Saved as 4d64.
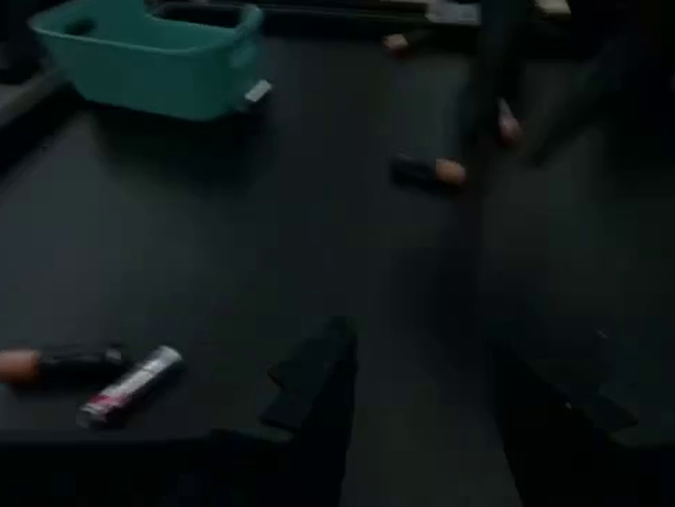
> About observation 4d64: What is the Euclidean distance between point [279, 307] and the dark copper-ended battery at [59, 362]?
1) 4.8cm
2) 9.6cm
2
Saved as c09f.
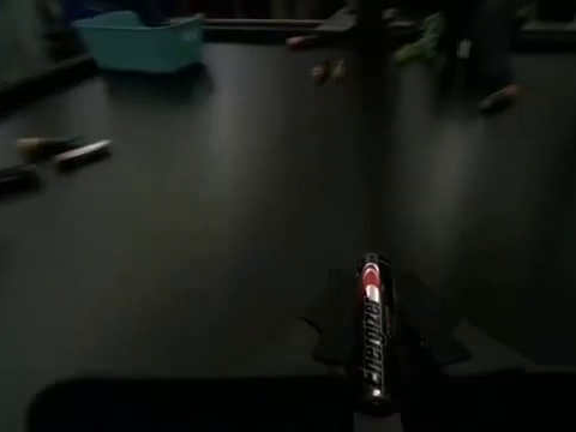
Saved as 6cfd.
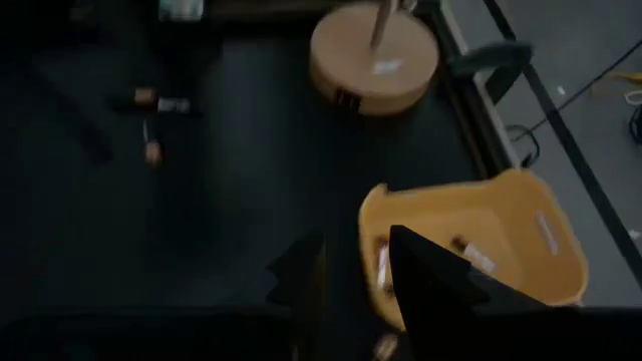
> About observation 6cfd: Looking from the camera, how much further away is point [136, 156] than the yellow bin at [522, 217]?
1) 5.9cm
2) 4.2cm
2
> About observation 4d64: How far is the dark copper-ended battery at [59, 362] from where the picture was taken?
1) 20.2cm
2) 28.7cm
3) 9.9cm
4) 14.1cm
1
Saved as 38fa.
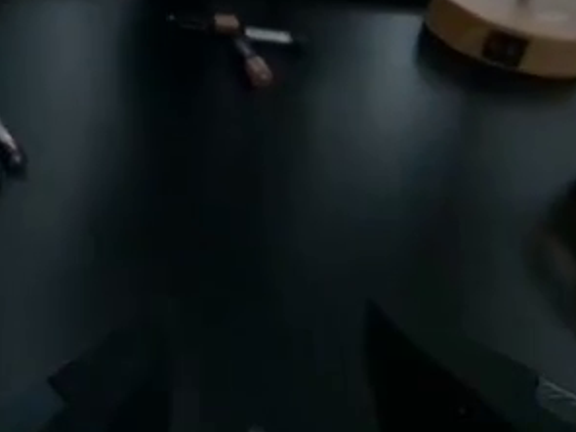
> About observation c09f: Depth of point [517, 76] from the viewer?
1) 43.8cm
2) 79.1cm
1
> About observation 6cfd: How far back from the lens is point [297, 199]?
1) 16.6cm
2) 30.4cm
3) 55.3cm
2
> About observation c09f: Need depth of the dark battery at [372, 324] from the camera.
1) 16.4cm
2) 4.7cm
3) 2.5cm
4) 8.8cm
4
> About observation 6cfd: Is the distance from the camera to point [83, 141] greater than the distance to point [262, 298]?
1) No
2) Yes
2
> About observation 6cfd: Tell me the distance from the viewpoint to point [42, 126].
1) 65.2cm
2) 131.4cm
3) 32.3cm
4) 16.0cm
3
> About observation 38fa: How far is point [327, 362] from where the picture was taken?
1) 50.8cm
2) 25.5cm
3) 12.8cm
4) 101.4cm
2
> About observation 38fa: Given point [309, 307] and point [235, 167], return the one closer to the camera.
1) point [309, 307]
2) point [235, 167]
1
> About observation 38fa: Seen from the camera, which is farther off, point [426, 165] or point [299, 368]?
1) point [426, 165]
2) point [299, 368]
1
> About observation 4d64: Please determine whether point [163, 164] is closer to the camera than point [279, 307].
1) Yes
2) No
2
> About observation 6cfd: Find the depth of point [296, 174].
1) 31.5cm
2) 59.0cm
1
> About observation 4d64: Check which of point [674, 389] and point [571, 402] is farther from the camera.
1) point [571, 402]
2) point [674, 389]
2
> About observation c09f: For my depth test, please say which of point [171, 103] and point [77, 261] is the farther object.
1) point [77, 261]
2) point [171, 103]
2
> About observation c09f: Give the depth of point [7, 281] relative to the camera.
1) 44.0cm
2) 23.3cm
2
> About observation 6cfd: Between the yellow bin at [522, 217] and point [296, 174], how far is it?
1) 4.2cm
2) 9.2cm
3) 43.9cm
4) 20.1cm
4
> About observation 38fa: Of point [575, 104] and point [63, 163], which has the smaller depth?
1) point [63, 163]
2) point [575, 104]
1
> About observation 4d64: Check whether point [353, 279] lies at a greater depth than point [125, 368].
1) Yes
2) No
1
